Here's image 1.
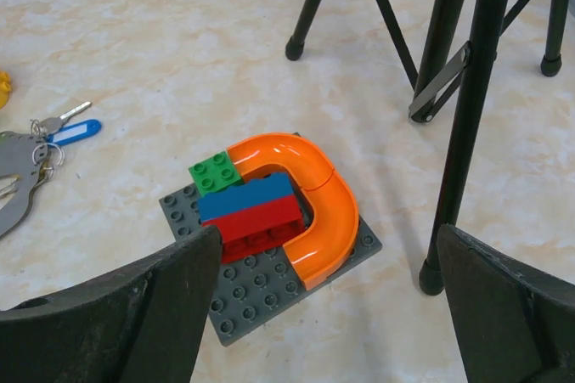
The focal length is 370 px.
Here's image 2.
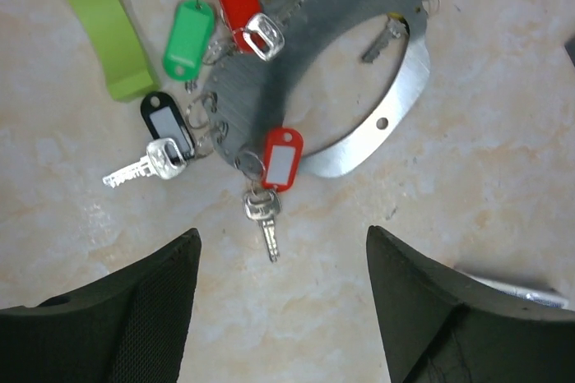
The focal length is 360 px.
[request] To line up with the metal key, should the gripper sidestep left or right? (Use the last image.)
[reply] right
